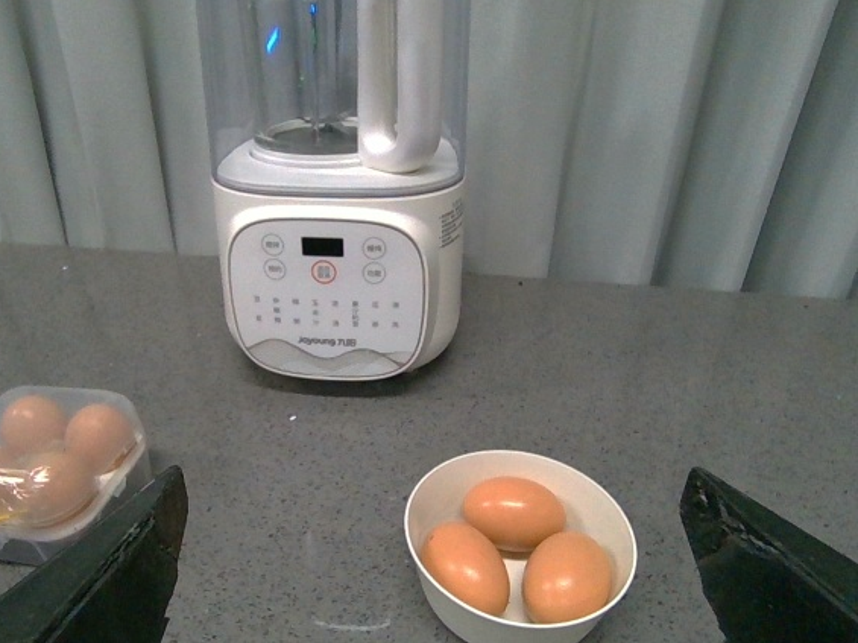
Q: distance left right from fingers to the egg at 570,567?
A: 9.2 cm to the right
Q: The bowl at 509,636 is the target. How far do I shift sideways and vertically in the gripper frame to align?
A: 5.7 cm to the right, then 19.4 cm down
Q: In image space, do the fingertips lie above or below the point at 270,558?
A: above
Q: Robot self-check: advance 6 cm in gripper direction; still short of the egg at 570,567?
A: yes
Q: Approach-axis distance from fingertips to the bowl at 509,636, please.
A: 10.4 cm
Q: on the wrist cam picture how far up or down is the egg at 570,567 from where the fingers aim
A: 18.1 cm down
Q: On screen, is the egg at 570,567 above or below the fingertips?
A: below
